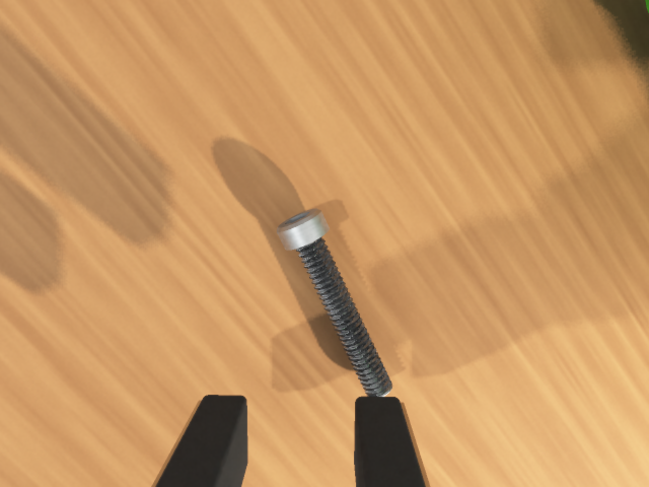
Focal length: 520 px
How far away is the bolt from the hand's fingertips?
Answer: approximately 33mm
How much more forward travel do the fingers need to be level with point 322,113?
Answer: approximately 28mm
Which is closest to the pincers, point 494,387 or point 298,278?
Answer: point 298,278
